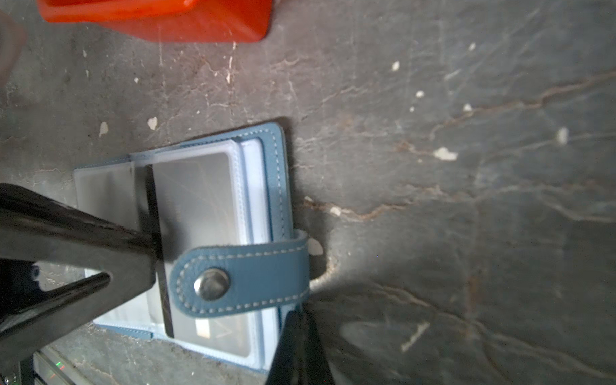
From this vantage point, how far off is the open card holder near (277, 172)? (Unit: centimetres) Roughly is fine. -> About 9 cm.
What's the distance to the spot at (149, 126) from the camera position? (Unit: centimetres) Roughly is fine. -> About 13 cm.
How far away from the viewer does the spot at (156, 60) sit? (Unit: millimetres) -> About 121 mm.
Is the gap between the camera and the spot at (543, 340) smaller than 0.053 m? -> No.
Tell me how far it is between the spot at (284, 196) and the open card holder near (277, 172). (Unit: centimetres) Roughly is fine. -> About 1 cm.
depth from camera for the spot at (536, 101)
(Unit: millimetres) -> About 64 mm.
